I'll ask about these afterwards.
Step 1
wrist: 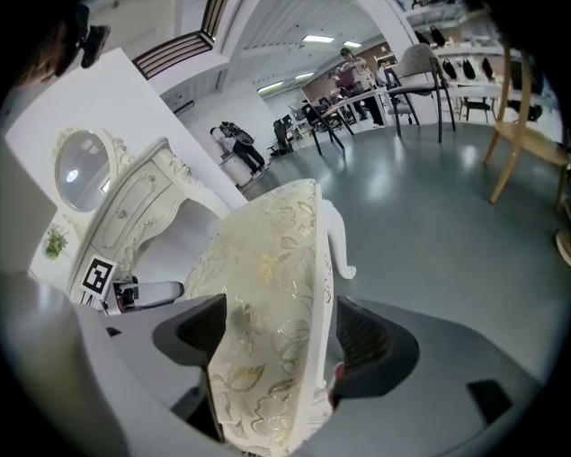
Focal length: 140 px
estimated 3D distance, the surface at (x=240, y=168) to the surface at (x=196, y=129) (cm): 169
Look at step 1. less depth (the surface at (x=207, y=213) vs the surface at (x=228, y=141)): surface at (x=207, y=213)
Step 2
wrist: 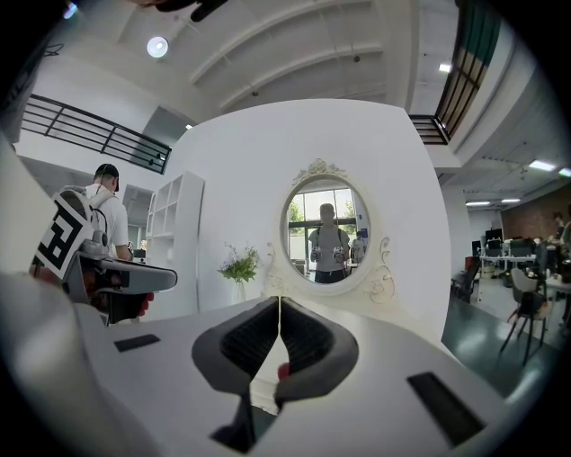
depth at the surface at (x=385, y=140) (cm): 55
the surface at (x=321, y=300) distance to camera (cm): 52
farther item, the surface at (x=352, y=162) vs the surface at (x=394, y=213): surface at (x=352, y=162)
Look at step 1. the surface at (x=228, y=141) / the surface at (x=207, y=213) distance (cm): 301
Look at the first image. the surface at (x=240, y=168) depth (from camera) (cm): 309
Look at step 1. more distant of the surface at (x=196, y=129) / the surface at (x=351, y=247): surface at (x=196, y=129)
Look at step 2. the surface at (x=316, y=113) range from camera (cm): 72
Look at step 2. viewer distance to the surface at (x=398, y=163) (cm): 51
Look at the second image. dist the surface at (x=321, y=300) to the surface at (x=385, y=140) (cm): 85
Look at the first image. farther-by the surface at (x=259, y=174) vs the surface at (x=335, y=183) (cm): 212
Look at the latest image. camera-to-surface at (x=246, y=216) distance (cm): 75
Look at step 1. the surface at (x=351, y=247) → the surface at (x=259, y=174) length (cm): 305
